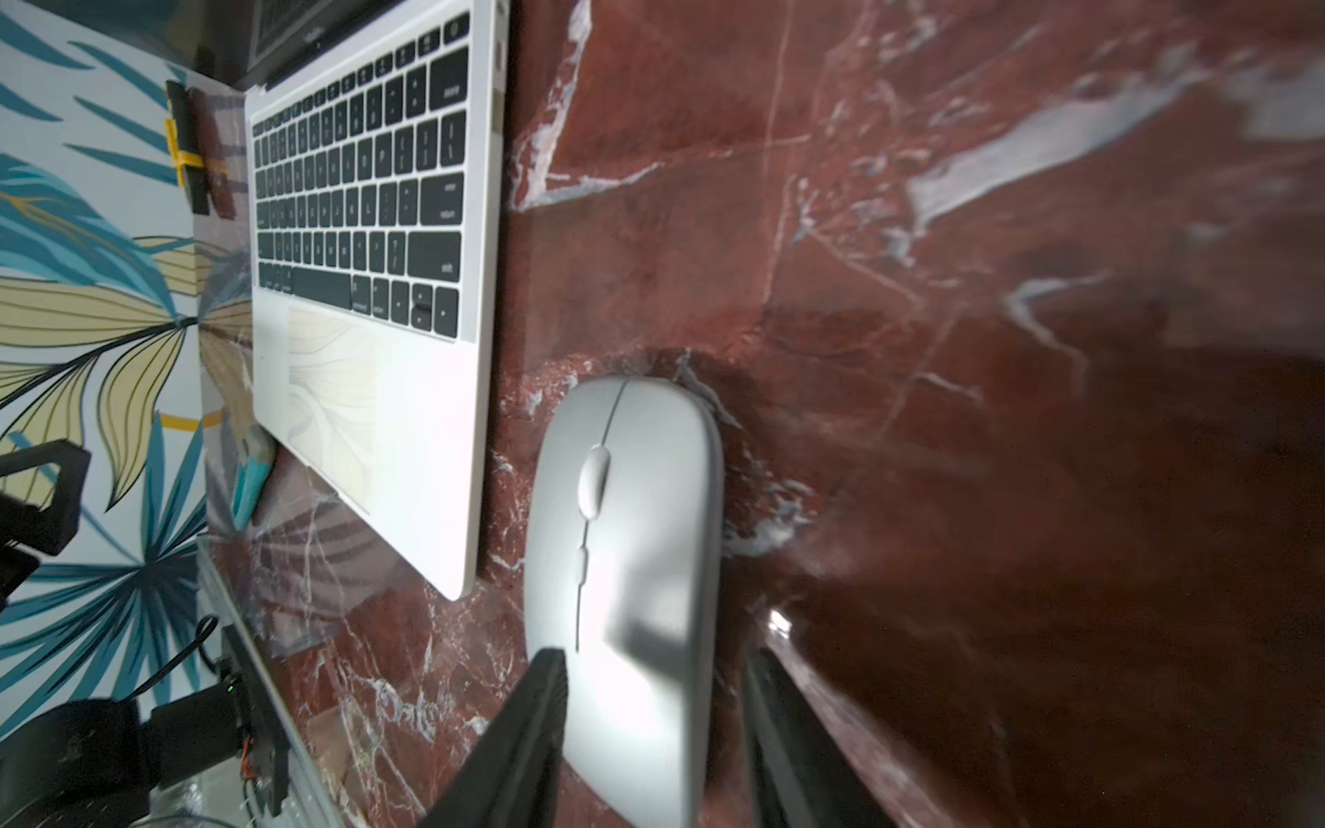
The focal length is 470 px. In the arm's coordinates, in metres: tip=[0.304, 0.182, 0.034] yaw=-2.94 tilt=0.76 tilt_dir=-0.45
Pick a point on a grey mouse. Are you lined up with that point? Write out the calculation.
Grey mouse: at (623, 547)
Going straight down, the gripper lands at: (670, 660)
Offset right in the image: about -0.013 m
Offset up in the image: about 0.021 m
Image right, in the arm's axes = (cos(yaw), sin(yaw)) = (cos(-2.94), sin(-2.94)) = (-0.980, -0.200)
Image up, in the arm's axes = (-sin(yaw), cos(yaw)) = (0.200, -0.980)
Move = offset right * image right + offset up * image up = -0.013 * (-0.980, -0.200) + 0.021 * (0.200, -0.980) = (0.017, -0.018) m
Target = tip + move = (0.304, 0.182) + (0.017, -0.018) = (0.321, 0.164) m
Length of the move = sqrt(0.017^2 + (-0.018)^2) = 0.025 m
Lined up (within 0.02 m)? 0.025 >= 0.02, so no
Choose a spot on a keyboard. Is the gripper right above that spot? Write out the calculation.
Keyboard: at (361, 153)
Going straight down, the gripper lands at: (670, 660)
Offset right in the image: about -0.179 m
Offset up in the image: about 0.153 m
Image right, in the arm's axes = (cos(yaw), sin(yaw)) = (cos(-2.94), sin(-2.94)) = (-0.980, -0.200)
Image up, in the arm's axes = (-sin(yaw), cos(yaw)) = (0.200, -0.980)
Move = offset right * image right + offset up * image up = -0.179 * (-0.980, -0.200) + 0.153 * (0.200, -0.980) = (0.206, -0.114) m
Target = tip + move = (0.304, 0.182) + (0.206, -0.114) = (0.510, 0.068) m
Length of the move = sqrt(0.206^2 + (-0.114)^2) = 0.235 m
Lined up (within 0.02 m)? 0.235 >= 0.02, so no
